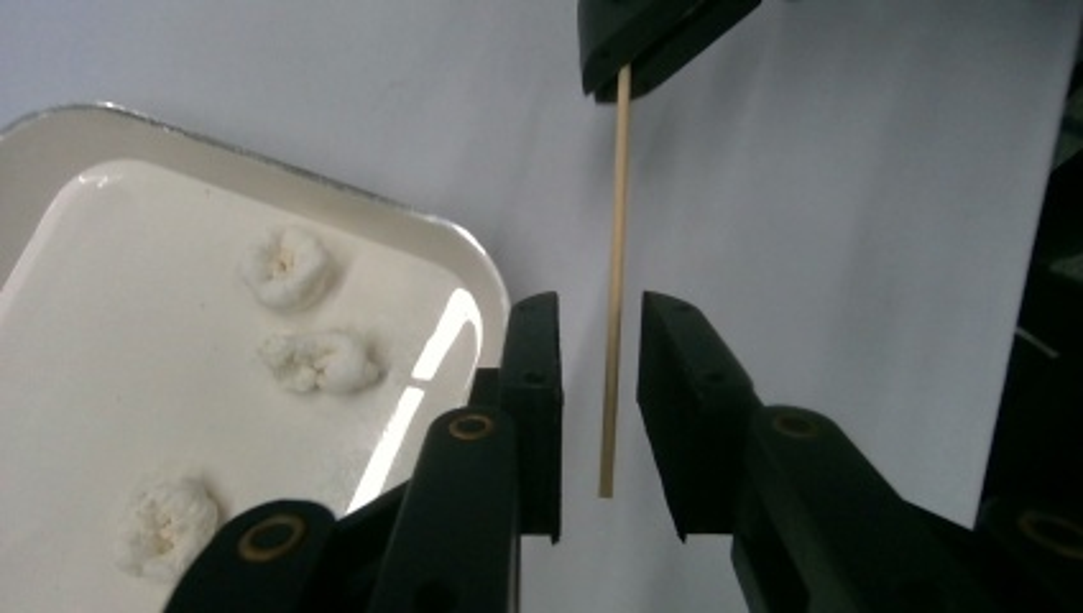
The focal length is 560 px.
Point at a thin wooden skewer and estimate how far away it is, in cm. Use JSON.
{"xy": [627, 70], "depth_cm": 12.4}
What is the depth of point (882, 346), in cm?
15.1
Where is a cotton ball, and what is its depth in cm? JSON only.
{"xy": [287, 259], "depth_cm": 14.5}
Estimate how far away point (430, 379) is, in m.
0.149
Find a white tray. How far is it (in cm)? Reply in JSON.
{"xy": [141, 394], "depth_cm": 15.0}
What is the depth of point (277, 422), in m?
0.148
